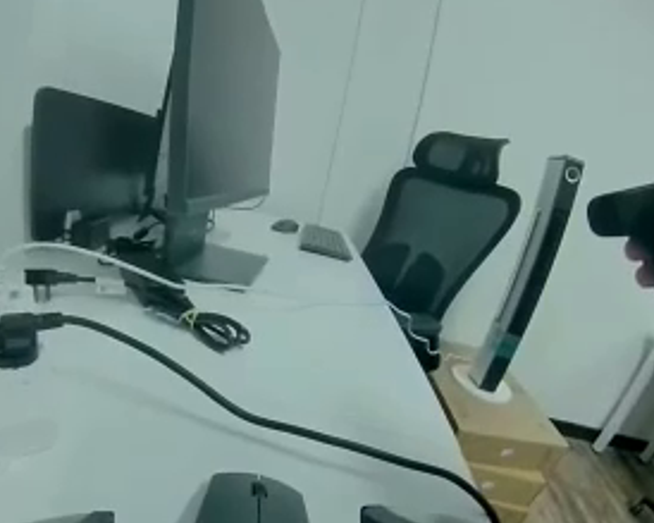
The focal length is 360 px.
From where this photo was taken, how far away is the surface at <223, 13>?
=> 35.7 centimeters
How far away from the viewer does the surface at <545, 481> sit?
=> 103.0 centimeters
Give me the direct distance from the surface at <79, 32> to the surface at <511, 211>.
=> 108.9 centimeters
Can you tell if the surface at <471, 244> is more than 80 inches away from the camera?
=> no
